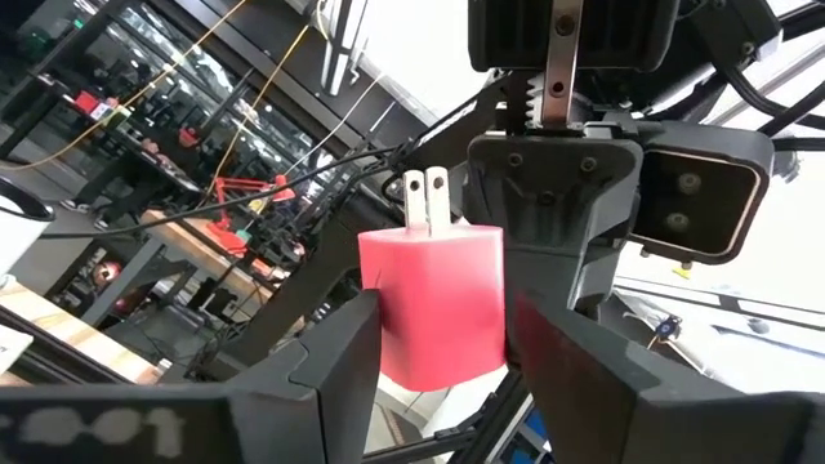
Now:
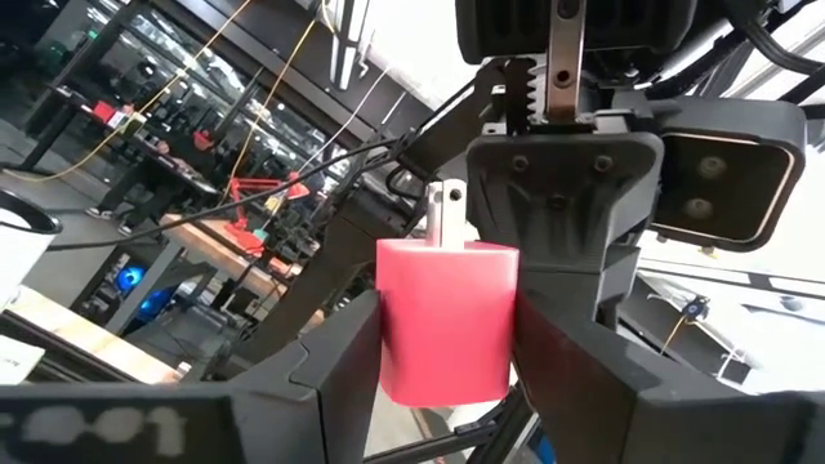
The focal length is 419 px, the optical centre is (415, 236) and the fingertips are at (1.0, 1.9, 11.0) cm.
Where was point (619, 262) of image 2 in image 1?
[599, 260]
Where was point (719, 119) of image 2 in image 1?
[697, 140]
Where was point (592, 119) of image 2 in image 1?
[582, 127]
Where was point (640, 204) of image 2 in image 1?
[620, 205]
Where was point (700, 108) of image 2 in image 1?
[681, 131]
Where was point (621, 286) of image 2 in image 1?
[601, 287]
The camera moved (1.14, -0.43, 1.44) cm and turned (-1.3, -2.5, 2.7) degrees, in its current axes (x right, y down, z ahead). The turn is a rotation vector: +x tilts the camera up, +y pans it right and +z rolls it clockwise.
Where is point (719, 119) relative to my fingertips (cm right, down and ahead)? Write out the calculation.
Match in image 1: (697, 140)
Lens distortion: small
Corrected for the turn = (697, 140) rotated by (1.3, 2.5, -2.7) degrees = (721, 113)
Shift in y = 113 − 119 = -6 px, too small to triangulate
Depth by eye ≈ 14.8 cm
Right of the camera ≈ 10.9 cm
Down from the camera ≈ -4.2 cm
Offset = (right, down, depth) − fingertips = (10.9, -4.2, 14.8) − (1.0, 1.9, 11.0) = (9.9, -6.1, 3.8) cm
Between the fingers? no
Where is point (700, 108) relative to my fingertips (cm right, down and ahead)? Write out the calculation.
Match in image 1: (681, 131)
Lens distortion: small
Corrected for the turn = (681, 131) rotated by (1.3, 2.5, -2.7) degrees = (703, 104)
Shift in y = 104 − 108 = -4 px, too small to triangulate
Depth by eye ≈ 15.5 cm
Right of the camera ≈ 10.7 cm
Down from the camera ≈ -4.8 cm
Offset = (right, down, depth) − fingertips = (10.7, -4.8, 15.5) − (1.0, 1.9, 11.0) = (9.7, -6.7, 4.5) cm
Between the fingers? no
